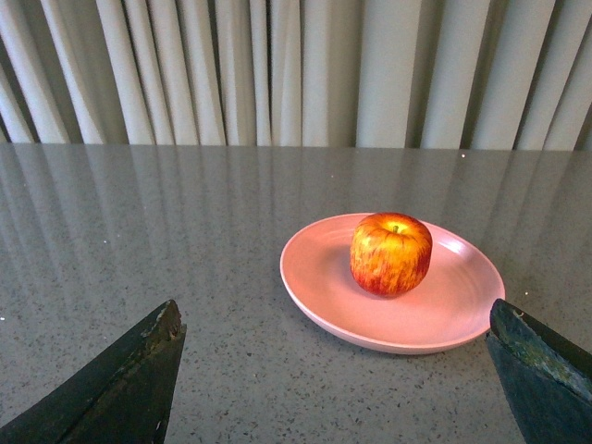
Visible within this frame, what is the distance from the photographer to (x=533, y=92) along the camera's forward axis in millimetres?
676

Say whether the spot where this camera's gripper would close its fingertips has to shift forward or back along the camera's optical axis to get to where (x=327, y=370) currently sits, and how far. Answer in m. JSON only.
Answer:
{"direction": "forward", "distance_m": 0.161}

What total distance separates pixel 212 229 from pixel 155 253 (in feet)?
0.24

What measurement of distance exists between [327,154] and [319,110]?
3.32 inches

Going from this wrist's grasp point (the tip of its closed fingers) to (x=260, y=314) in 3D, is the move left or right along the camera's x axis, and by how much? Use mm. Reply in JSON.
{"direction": "left", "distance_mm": 39}

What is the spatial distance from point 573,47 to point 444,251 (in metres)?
0.51

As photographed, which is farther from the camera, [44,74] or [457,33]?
[44,74]

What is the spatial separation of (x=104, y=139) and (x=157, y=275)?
1.620 feet

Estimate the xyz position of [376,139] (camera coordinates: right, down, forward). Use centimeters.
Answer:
(15.7, -17.3, 72.2)

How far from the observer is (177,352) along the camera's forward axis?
3.69 inches

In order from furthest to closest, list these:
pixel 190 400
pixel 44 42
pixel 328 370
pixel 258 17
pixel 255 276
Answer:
pixel 44 42
pixel 258 17
pixel 255 276
pixel 328 370
pixel 190 400

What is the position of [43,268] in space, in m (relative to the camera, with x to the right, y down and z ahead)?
(-0.254, 0.041, 0.369)

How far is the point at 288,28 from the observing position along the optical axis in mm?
600

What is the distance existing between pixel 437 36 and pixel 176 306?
713 millimetres

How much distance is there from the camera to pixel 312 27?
608mm

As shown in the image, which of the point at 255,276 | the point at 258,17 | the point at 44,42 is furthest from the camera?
the point at 44,42

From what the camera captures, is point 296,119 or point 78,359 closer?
point 78,359

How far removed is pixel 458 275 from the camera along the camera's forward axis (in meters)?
0.35

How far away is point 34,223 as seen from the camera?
17.74 inches

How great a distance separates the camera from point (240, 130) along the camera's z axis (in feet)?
2.30

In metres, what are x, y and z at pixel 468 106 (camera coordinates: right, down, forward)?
(0.329, -0.230, 0.699)

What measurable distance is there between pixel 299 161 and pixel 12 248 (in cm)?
42.6

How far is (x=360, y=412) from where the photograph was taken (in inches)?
9.28

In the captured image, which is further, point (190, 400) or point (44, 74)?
point (44, 74)

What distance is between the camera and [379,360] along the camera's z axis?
27.2 centimetres

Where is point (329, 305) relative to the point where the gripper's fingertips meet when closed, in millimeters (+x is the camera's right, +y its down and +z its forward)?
(20, 45, 213)

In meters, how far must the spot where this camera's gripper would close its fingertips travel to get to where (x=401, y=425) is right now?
0.17
